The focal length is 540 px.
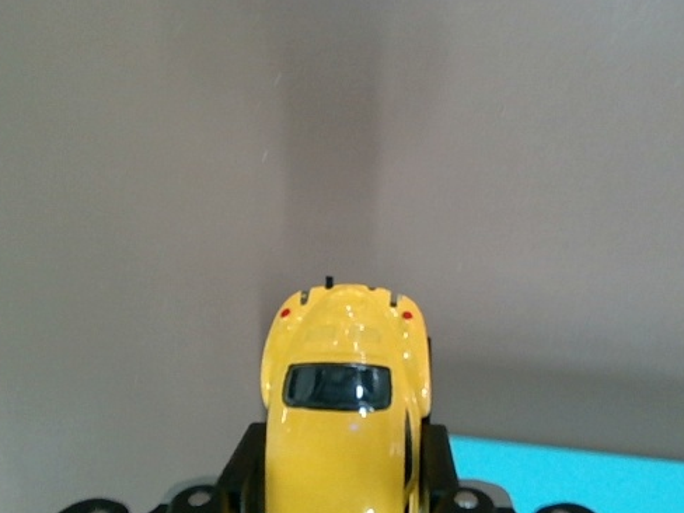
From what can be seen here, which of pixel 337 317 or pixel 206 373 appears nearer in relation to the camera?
pixel 337 317

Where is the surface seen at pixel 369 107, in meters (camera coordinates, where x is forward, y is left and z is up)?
(0.291, -0.015, 0.080)

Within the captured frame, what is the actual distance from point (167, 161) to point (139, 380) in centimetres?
14.4

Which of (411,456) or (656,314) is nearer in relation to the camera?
(411,456)

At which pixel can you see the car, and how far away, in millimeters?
[342, 459], 126 millimeters

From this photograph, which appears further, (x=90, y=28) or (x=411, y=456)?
(x=90, y=28)

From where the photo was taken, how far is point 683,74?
254mm

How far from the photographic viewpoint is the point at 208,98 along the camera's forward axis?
310 millimetres

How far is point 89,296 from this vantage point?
0.355m

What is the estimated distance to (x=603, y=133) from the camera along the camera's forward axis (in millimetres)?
268

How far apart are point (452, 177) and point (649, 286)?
0.122 meters

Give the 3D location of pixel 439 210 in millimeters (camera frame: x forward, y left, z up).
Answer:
(295, -54, 25)

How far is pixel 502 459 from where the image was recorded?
27.4 centimetres

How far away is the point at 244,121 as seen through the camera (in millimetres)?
308

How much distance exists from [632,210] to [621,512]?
147 mm

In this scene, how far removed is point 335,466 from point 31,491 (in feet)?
1.220

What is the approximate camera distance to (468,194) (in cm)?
29.0

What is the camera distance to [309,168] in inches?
12.04
